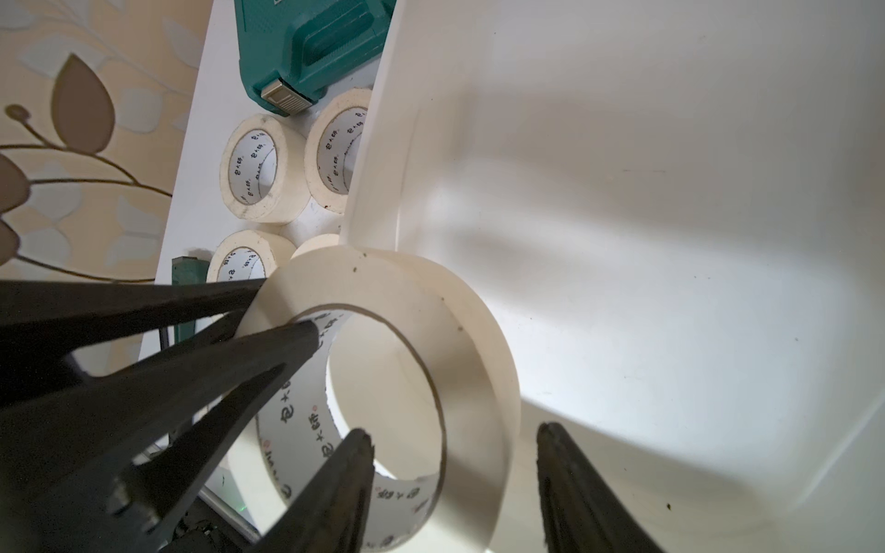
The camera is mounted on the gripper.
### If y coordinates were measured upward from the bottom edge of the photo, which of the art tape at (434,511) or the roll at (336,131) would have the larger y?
the roll

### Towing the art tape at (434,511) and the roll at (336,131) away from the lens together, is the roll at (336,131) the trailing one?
no

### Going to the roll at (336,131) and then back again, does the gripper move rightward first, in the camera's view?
no

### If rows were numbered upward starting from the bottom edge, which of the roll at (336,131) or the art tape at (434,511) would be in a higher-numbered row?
the roll

